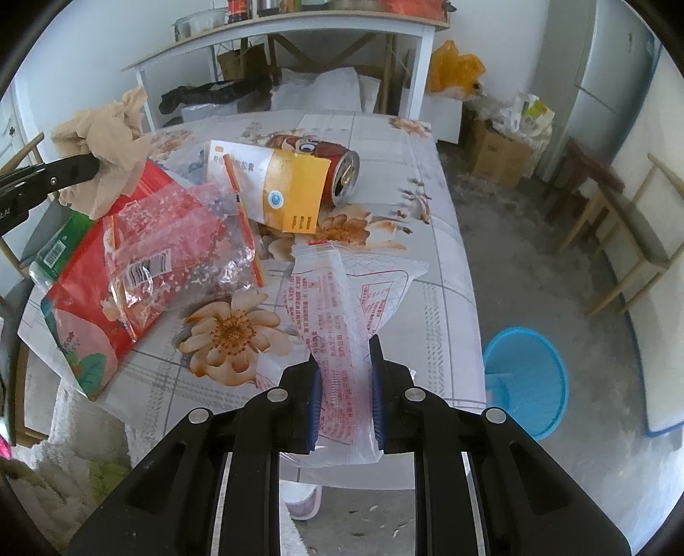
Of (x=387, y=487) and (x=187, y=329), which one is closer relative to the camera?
(x=387, y=487)

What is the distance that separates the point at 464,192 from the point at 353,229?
1076 millimetres

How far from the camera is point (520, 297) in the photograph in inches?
31.44

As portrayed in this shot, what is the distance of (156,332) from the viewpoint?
18.7cm

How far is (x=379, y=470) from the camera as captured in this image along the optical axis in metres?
0.142

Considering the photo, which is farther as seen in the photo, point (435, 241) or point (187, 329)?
point (435, 241)

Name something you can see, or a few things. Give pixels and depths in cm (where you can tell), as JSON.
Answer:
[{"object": "red drink can", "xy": [333, 167]}, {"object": "towel", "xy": [107, 146]}, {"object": "red snack bag", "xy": [81, 274]}, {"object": "blue waste basket", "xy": [525, 377], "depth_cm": 51.2}, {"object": "table", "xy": [427, 240], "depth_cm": 26.1}]

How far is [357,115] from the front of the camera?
465 mm

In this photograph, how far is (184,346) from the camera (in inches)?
7.23

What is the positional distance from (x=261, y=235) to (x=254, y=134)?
292 millimetres

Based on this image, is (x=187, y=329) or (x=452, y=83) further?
(x=452, y=83)

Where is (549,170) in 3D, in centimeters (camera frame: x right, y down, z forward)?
(123.0, -68.7, 115.9)

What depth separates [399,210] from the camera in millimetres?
286

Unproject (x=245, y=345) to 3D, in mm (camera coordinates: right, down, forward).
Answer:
(-80, 49, 188)

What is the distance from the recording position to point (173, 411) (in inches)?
5.96

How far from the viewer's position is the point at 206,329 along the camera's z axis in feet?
0.632

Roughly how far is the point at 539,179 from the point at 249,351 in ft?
6.080

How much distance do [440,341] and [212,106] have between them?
1.166m
